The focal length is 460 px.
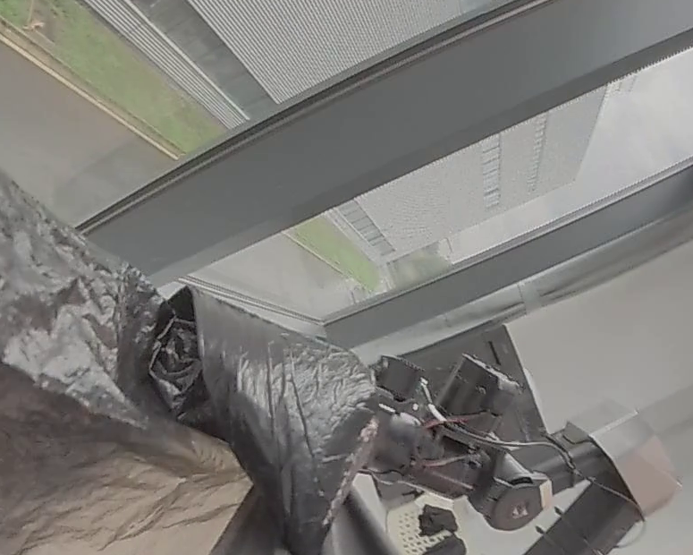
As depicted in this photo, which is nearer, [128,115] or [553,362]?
[128,115]

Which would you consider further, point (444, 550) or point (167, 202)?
point (444, 550)

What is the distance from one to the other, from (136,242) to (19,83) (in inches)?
13.30

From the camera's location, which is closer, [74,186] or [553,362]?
[74,186]

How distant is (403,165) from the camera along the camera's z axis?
65.4 cm

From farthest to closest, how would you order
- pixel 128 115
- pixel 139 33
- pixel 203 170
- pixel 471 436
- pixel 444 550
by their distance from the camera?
pixel 444 550
pixel 203 170
pixel 128 115
pixel 139 33
pixel 471 436

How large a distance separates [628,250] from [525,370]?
31.60 inches

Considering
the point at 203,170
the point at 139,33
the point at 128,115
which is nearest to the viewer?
the point at 139,33

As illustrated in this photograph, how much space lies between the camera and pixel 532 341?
7.411ft

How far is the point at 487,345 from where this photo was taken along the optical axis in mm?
2213

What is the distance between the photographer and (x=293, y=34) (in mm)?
575

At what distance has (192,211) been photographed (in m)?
0.728

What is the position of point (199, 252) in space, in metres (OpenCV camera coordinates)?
(-0.234, -0.038, 0.720)

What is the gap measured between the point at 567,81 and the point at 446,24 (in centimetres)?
20.0

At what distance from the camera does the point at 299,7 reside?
0.535 meters

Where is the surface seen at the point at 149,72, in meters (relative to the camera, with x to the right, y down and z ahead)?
(-0.259, -0.272, 0.546)

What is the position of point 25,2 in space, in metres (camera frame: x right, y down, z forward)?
(-0.345, -0.296, 0.379)

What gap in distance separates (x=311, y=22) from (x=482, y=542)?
2353mm

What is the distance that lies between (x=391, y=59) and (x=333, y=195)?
23.2 centimetres

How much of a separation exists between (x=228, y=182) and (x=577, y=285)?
2.065 meters

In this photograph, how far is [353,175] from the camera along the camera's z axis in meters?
0.659

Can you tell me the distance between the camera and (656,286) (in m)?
2.181

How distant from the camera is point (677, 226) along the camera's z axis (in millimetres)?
2121
